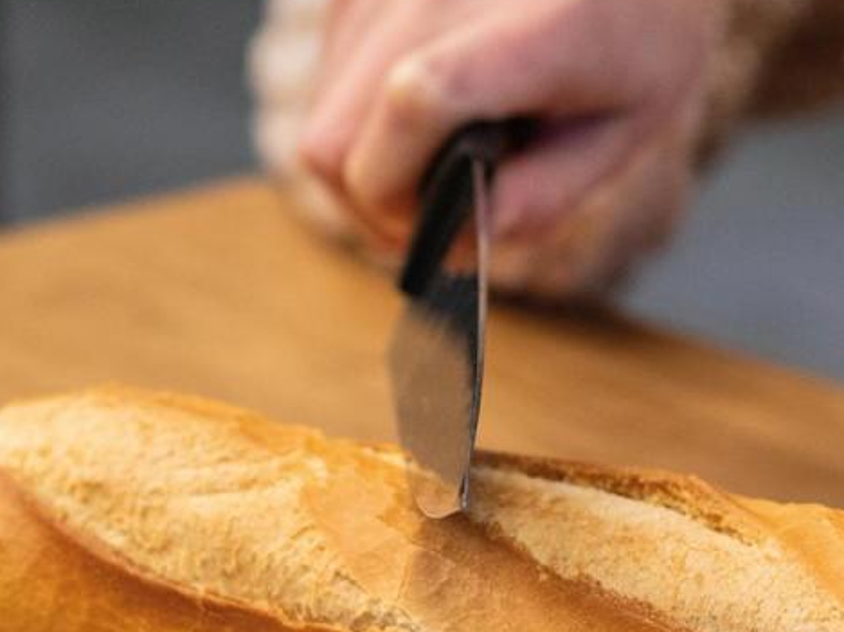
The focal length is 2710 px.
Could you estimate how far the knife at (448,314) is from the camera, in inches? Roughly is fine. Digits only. 22
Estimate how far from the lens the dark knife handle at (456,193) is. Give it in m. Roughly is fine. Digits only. 0.61
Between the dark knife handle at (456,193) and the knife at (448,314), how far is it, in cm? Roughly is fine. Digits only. 6
